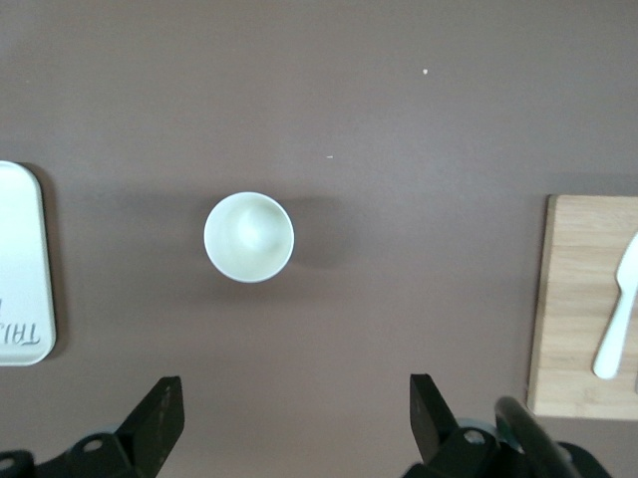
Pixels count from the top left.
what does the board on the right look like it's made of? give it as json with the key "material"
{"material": "wood"}
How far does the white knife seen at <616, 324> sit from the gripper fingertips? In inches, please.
15.2
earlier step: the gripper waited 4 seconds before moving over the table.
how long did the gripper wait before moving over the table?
4 seconds
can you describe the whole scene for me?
a plain grey-brown surface is seen from above, with a round white bowl or cup near the middle. a white tray-like item with some lettering is cut off at the left, and a wooden board with a white knife on it is at the right. black gripper parts poke in along the bottom.
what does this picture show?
it's a top-down view of a grey-brown surface with a round white bowl or cup, a white tray-like item, and a light wooden board with a white knife on it, plus black gripper parts at the bottom.
